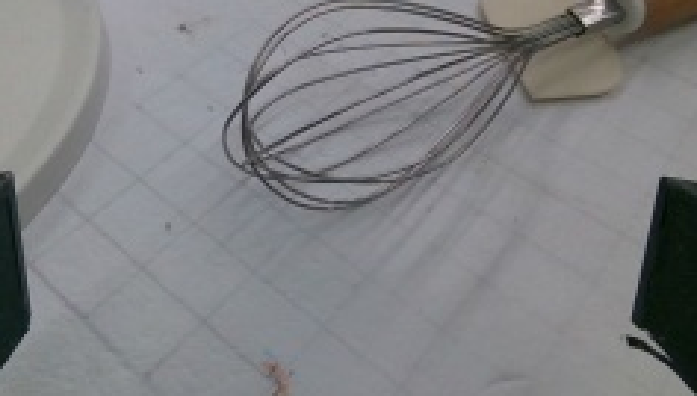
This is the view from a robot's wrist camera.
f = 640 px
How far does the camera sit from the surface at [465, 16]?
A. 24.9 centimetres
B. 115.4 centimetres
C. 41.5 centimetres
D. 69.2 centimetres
A
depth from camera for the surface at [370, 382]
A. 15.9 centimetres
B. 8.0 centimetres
A
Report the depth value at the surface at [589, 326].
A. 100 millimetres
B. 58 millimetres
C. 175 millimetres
C
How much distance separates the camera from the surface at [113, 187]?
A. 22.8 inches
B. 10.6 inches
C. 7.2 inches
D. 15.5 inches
C
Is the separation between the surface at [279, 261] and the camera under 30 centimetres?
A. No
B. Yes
B
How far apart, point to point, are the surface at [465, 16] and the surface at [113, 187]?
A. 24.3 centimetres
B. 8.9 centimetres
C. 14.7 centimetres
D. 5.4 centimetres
C
